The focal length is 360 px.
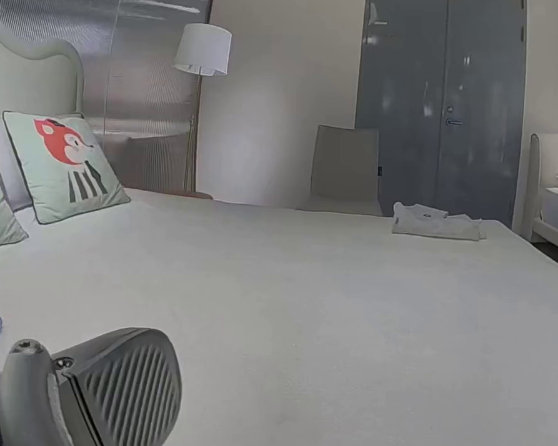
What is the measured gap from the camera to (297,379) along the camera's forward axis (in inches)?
17.55

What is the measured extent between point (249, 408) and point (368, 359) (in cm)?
18.8

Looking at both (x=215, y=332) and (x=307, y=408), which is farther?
(x=215, y=332)

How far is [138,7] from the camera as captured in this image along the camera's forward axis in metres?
1.935

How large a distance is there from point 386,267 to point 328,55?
2351 millimetres

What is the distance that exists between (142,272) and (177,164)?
219.9 centimetres

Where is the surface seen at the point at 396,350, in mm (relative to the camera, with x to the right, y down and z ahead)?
(163, 196, 497)

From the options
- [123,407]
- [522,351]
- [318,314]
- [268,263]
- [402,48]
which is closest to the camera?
[123,407]

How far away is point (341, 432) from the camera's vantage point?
35.1cm

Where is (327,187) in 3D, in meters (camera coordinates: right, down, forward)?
(0.274, -0.199, 2.002)

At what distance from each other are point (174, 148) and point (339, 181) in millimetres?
1436

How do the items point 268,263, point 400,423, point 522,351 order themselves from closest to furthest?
1. point 400,423
2. point 522,351
3. point 268,263

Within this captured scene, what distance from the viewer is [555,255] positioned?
2096 mm

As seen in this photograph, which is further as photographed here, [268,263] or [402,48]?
[402,48]

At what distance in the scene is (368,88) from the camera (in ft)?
8.709

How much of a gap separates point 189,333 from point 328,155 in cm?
161.7

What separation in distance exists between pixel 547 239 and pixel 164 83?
10.305 ft

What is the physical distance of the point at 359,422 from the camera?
1.191 feet

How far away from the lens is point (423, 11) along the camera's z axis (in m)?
2.386

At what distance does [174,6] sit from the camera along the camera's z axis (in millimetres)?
2323

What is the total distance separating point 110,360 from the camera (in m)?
0.093

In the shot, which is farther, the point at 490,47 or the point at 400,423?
the point at 490,47

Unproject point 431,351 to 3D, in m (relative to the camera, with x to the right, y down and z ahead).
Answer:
(0.213, 0.201, 0.480)
